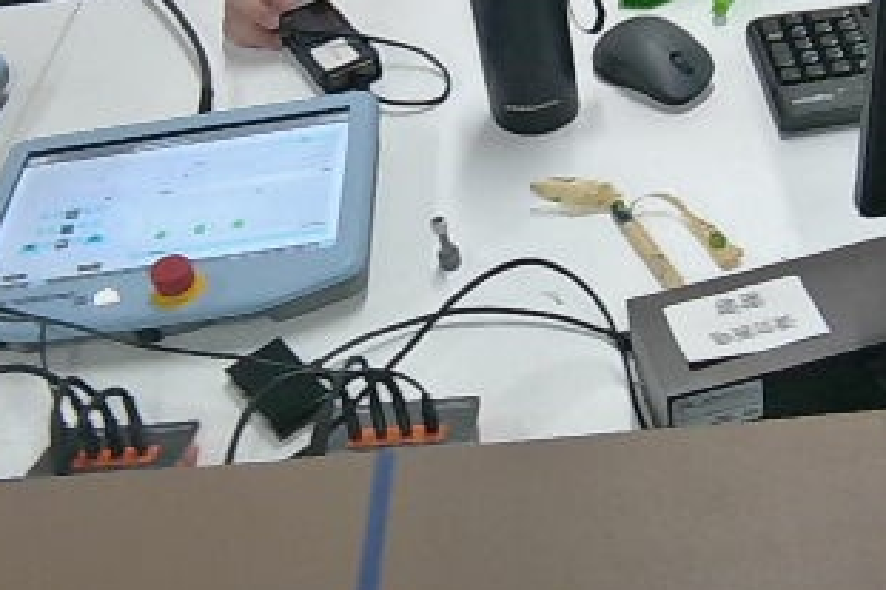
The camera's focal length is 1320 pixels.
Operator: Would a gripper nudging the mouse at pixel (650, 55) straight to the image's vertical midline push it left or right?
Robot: Left
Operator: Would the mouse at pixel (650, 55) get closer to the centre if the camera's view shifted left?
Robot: No
